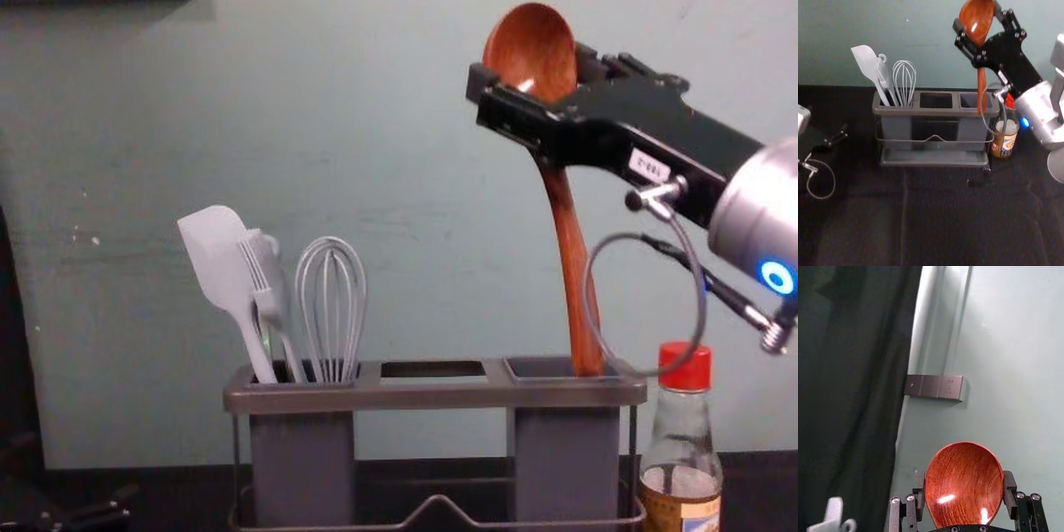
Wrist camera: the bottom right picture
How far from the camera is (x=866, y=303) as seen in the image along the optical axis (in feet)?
2.675

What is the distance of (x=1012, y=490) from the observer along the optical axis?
0.462 feet

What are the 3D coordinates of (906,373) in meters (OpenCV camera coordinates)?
(-0.099, -0.105, 0.902)

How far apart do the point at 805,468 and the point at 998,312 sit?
32.92 inches

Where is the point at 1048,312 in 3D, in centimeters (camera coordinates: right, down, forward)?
(36.7, -27.2, 65.3)

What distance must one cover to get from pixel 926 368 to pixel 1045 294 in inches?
19.32

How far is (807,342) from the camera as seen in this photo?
2.338ft

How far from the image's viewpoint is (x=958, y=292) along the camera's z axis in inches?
33.73

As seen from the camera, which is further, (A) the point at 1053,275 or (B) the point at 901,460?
(B) the point at 901,460

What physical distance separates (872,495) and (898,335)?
2.095ft

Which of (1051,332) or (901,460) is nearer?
(1051,332)

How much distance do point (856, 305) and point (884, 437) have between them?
1.638 feet

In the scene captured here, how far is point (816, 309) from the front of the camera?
0.723 m

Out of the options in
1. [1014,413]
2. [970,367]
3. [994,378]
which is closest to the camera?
[1014,413]

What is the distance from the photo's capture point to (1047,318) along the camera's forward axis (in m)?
0.651

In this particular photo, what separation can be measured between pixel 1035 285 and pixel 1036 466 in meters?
0.577

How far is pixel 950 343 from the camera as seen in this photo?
84.4 centimetres

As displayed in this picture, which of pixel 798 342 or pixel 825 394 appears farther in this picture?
pixel 825 394

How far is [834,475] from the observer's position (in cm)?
79.4

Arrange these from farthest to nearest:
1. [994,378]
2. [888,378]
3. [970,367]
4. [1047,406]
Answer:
[888,378] > [970,367] > [994,378] > [1047,406]

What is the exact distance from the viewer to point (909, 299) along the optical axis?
0.922 meters

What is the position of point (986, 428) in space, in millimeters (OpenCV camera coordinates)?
(185, 99, 718)

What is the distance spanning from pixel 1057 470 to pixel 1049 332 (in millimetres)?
412
